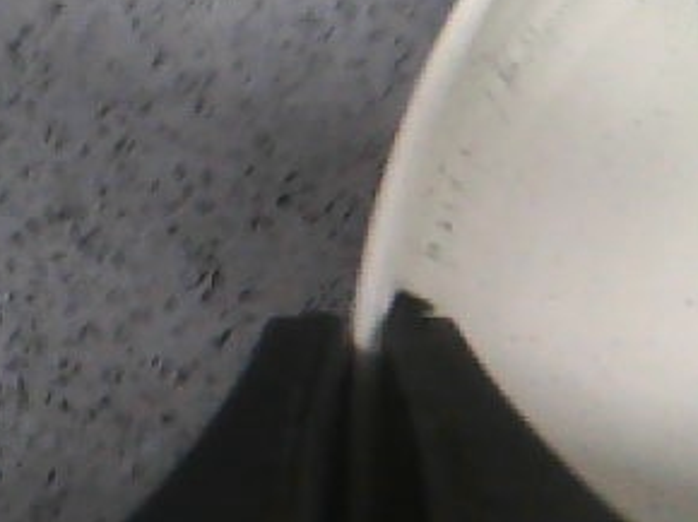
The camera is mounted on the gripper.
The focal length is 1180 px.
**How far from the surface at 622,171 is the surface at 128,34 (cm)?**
10.2 centimetres

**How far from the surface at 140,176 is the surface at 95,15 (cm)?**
3.2 centimetres

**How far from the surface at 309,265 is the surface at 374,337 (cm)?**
9.7 centimetres

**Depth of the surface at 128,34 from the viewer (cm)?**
21.8 centimetres

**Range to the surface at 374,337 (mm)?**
122 millimetres

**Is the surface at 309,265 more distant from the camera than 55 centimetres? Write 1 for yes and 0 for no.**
0

